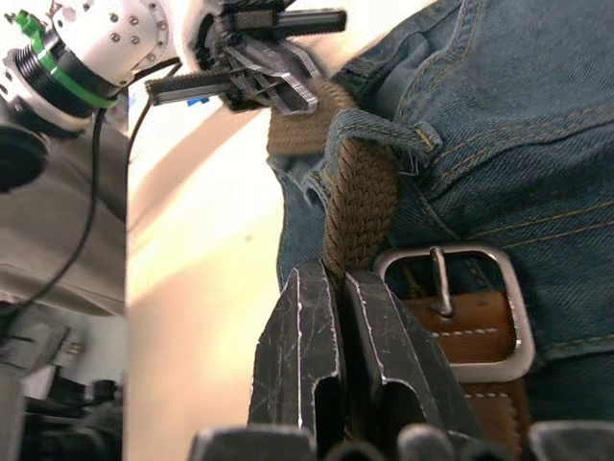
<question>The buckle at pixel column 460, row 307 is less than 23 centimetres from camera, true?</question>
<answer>Yes</answer>
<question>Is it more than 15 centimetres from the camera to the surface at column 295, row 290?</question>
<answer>No</answer>
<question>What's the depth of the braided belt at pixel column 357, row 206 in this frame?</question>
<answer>10 centimetres</answer>
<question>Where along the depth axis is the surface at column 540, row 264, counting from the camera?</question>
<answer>11 centimetres</answer>
